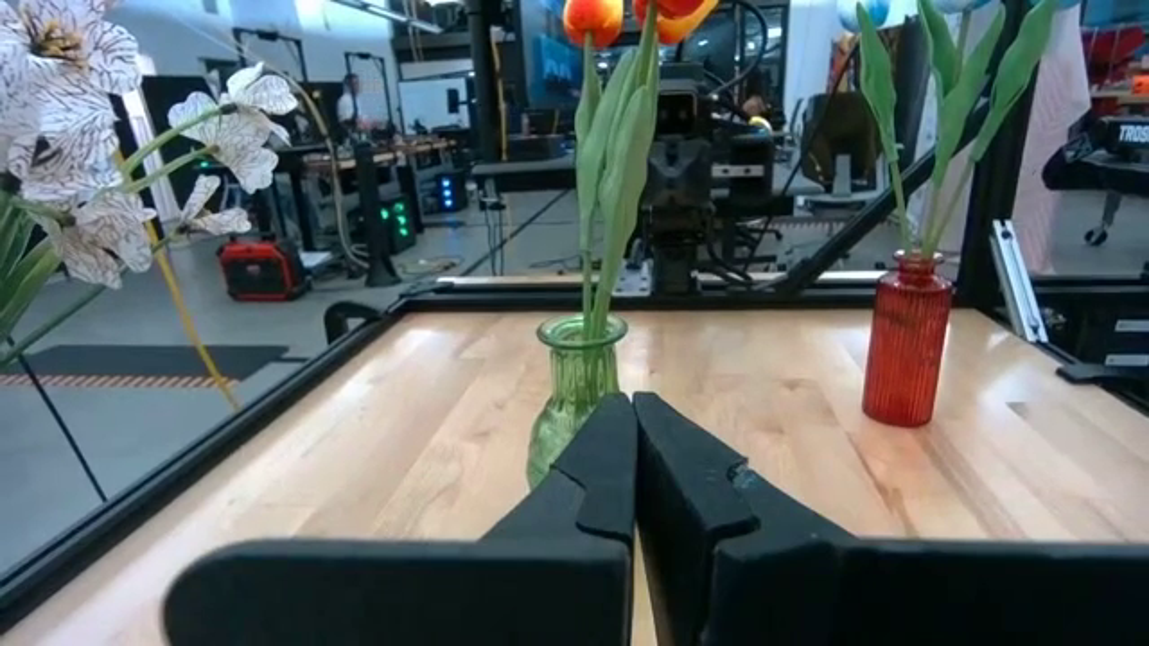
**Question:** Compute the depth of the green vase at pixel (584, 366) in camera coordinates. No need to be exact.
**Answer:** About 313 millimetres.

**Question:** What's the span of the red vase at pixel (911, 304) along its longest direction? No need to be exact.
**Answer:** About 132 millimetres.

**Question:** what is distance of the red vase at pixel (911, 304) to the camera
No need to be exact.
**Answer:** About 440 millimetres.

